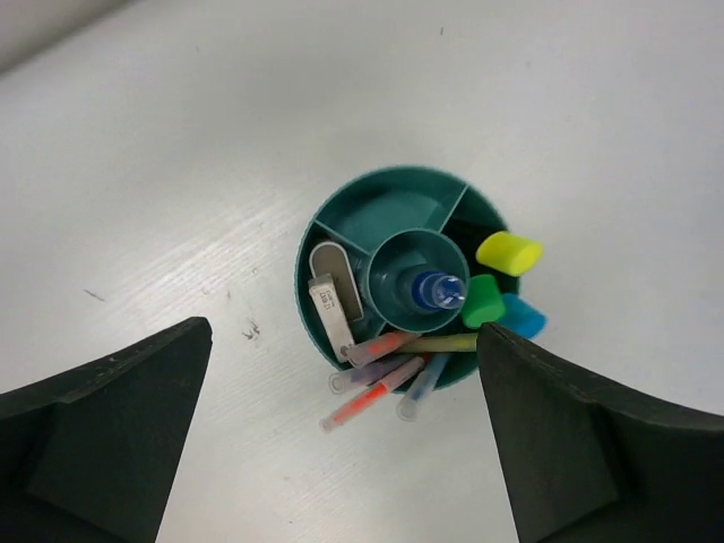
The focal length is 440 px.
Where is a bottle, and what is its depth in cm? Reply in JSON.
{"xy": [425, 289], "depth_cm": 23.5}
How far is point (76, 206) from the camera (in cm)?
36.0
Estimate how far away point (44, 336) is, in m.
0.360
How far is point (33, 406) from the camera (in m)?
0.074
